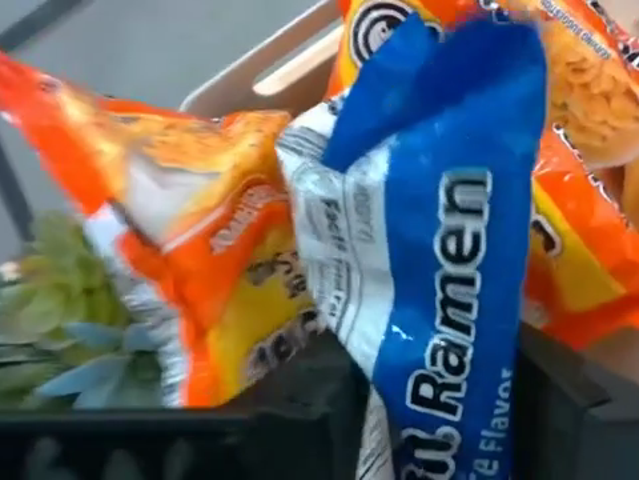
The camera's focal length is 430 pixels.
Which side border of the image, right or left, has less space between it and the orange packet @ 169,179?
left

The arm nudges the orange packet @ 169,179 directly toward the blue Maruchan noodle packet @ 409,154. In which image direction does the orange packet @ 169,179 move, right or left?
right

